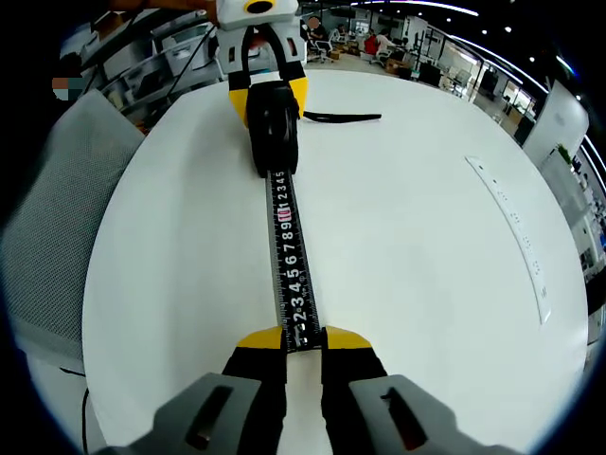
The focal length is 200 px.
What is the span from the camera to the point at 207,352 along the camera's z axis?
0.11 metres

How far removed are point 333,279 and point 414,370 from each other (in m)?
0.10

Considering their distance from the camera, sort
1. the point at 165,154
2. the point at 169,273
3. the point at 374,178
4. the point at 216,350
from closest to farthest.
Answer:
the point at 216,350, the point at 169,273, the point at 374,178, the point at 165,154

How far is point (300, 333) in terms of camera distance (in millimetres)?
111

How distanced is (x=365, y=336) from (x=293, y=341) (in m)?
0.05

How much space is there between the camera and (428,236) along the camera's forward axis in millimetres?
161

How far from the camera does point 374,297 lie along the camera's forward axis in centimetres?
13.6

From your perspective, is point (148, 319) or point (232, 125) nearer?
point (148, 319)

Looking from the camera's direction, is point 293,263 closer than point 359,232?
Yes

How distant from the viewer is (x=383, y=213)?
173 mm

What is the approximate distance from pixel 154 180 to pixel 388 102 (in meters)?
0.43

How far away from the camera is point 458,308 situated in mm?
126

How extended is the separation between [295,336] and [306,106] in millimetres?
323

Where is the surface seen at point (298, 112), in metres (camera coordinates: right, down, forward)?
(-0.007, -0.128, 0.181)

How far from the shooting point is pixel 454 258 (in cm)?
15.0

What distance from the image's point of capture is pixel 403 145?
23.3cm

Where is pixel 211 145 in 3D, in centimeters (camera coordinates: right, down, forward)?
(-12.7, -12.0, 22.9)

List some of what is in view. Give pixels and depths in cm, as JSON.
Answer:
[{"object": "blade", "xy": [288, 245], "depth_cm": 14.3}]
